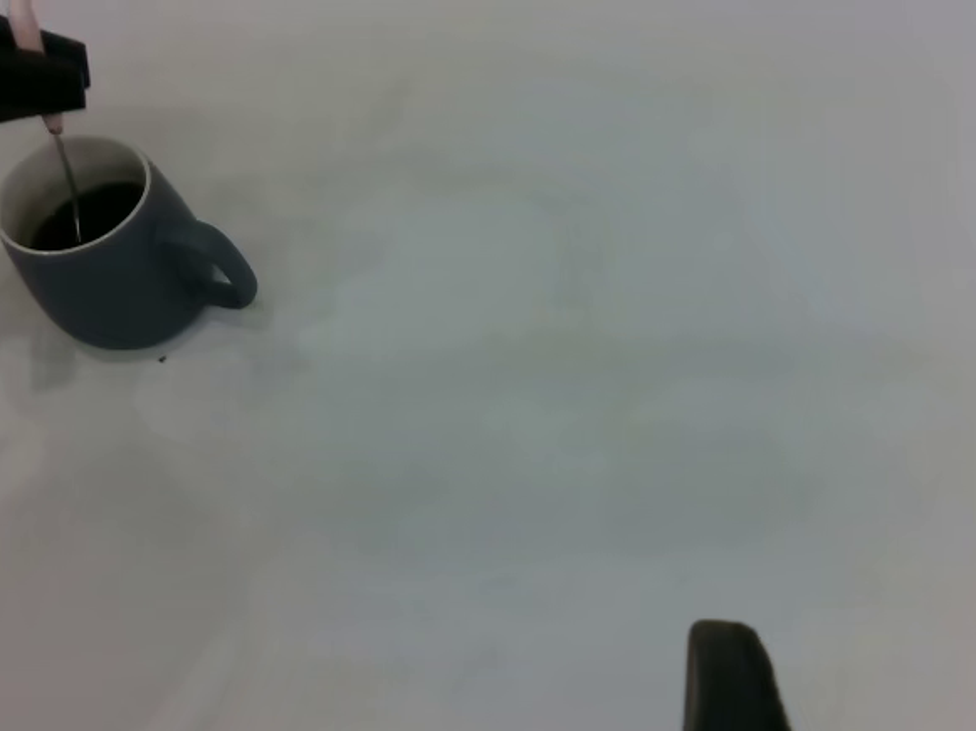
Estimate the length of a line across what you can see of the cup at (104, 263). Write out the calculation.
True size ≈ 9.3 cm
Edges: (50, 318), (176, 192)
Size in pixels = √((176 − 50)² + (318 − 192)²) = 178 px
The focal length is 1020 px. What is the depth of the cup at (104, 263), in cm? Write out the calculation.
Distance = focal length × true size / size in pixels = 1020 × 9.3 / 178 = 53.3 cm
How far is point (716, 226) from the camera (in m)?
0.586
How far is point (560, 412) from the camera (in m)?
0.532
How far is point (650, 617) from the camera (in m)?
0.478
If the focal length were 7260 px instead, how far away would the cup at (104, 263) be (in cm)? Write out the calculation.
Distance = focal length × true size / size in pixels = 7260 × 9.3 / 178 = 379.3 cm
